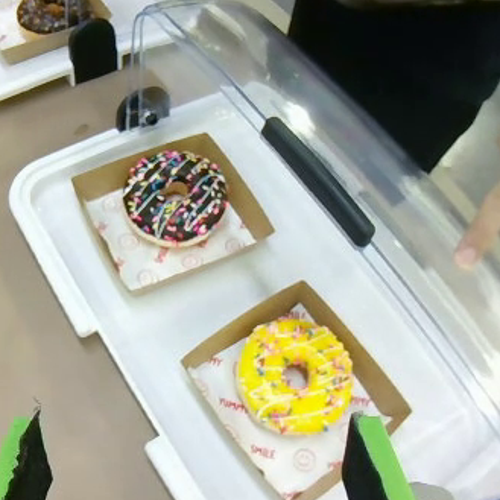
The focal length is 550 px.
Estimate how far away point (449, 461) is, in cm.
41.3
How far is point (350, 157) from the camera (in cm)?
32.0
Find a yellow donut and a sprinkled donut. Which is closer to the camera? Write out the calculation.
Yellow donut: pixel (286, 344), depth ≈ 41.7 cm
Sprinkled donut: pixel (175, 192), depth ≈ 49.2 cm
Compare the depths: 41.7 < 49.2
Answer: yellow donut
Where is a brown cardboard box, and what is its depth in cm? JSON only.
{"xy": [321, 310], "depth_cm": 44.4}
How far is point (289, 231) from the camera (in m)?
0.509
